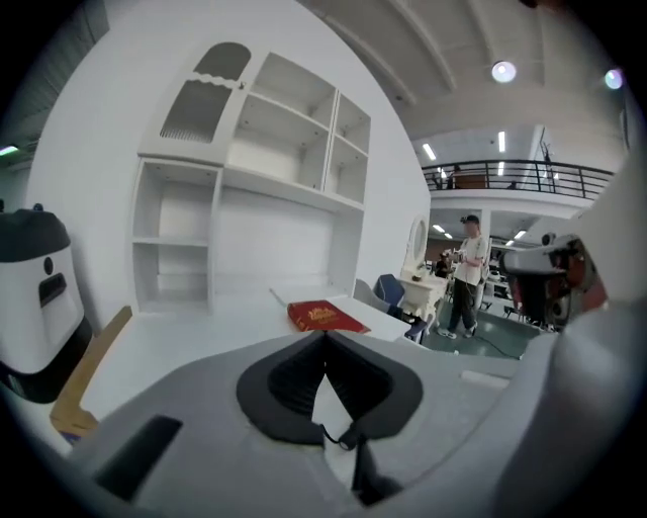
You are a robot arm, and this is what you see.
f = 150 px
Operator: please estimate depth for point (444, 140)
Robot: about 371.3 cm
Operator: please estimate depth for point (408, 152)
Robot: about 160.7 cm
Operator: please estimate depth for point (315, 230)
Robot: about 95.2 cm
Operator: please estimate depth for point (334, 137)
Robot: about 63.4 cm
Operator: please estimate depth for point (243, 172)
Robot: about 46.1 cm
